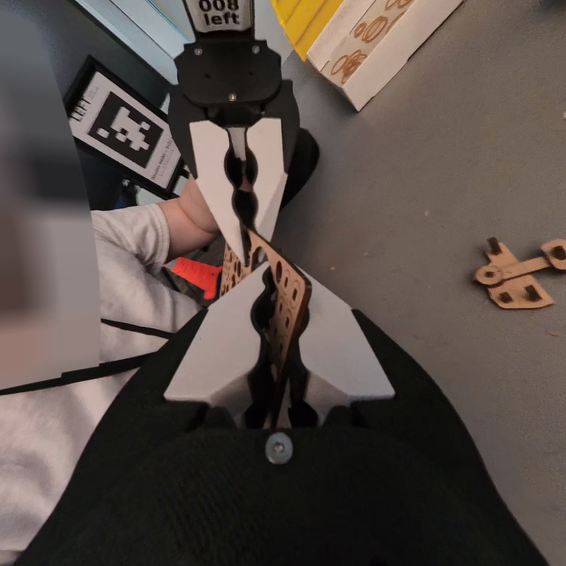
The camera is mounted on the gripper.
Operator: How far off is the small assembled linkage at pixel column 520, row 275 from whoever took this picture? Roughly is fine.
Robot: 5 inches
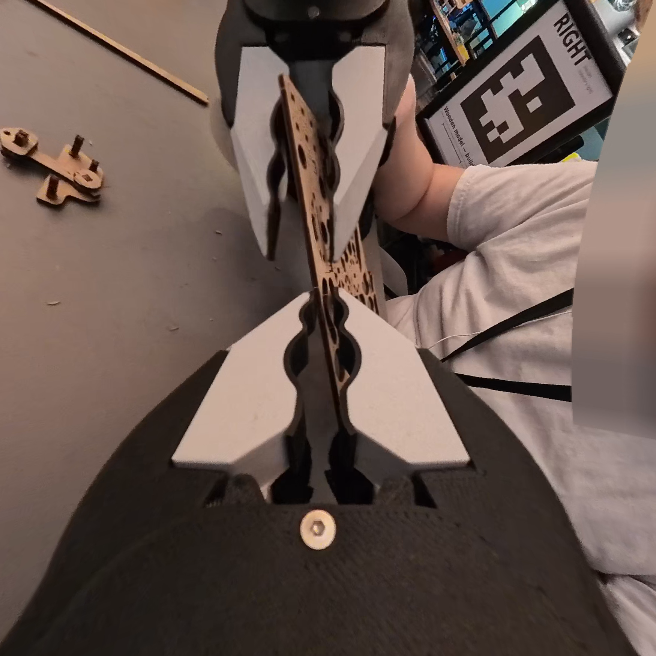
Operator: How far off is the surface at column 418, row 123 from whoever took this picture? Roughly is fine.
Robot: 28 inches
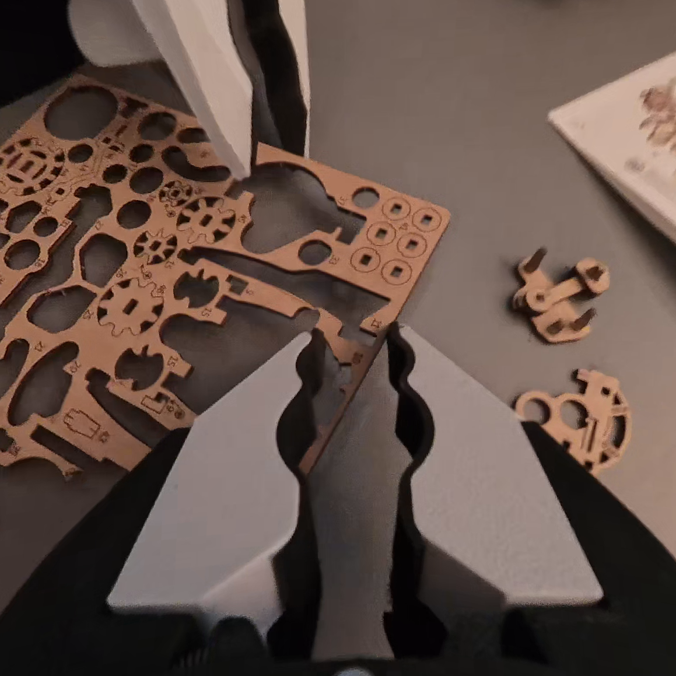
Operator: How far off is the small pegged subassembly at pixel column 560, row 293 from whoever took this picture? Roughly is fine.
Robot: 7 inches
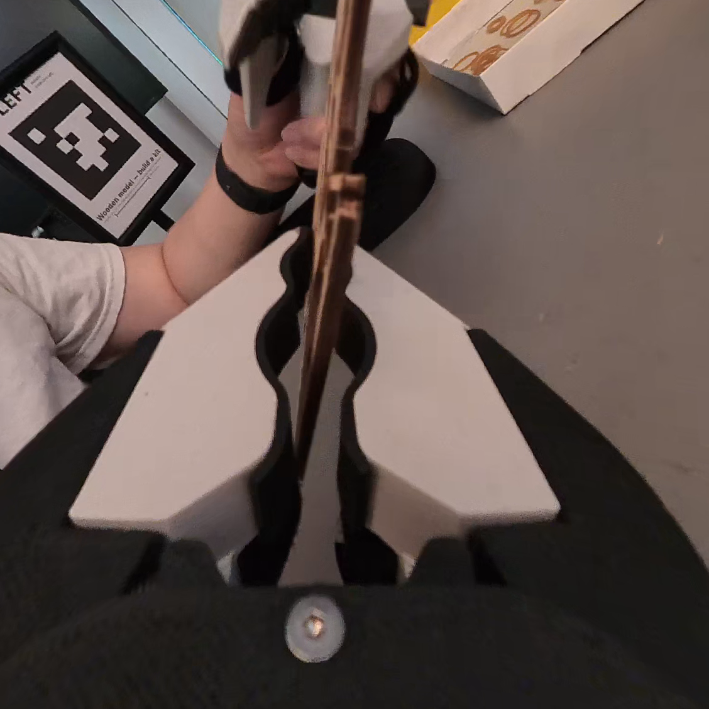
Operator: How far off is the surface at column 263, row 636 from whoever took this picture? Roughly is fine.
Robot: 2 inches
